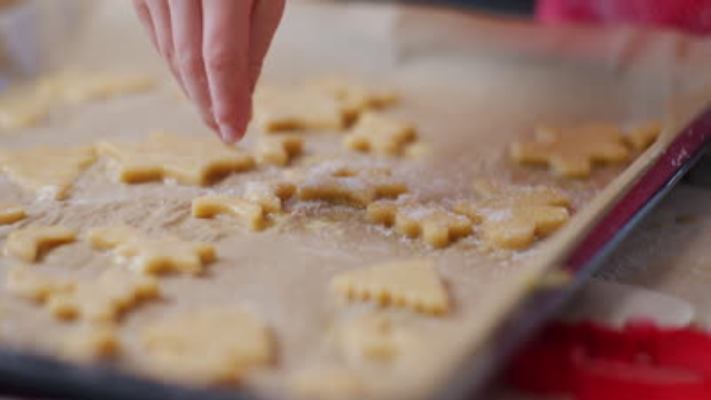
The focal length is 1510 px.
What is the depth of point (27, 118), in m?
0.77
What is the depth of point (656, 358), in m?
0.55
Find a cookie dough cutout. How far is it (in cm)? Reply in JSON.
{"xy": [175, 159], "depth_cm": 69.2}
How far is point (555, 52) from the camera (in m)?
0.79
